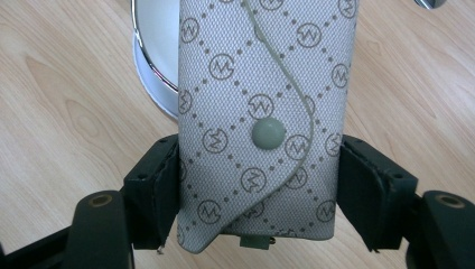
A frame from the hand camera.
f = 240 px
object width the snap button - 11 millimetres
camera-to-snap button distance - 77 millimetres
